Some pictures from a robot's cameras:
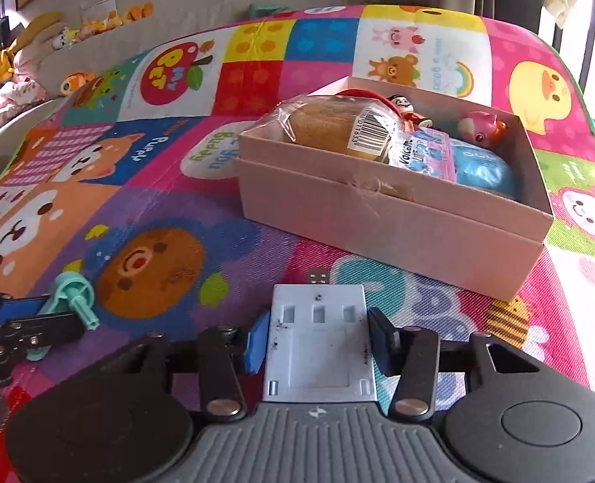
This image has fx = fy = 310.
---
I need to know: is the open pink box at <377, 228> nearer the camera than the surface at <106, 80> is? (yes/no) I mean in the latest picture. Yes
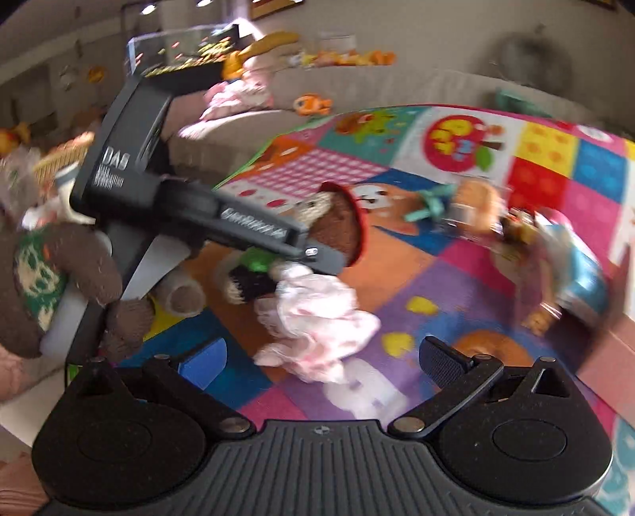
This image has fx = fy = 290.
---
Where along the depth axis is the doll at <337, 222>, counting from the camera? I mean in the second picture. 22.5 centimeters
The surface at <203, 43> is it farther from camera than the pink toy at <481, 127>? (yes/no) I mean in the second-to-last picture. Yes
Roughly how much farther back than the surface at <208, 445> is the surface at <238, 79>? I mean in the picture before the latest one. 38.0 centimeters
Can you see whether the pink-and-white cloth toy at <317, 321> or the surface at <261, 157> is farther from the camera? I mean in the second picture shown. The surface at <261, 157>
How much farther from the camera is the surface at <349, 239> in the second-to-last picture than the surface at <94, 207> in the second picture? 8.1 centimeters
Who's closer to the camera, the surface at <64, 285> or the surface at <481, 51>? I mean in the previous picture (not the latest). The surface at <64, 285>
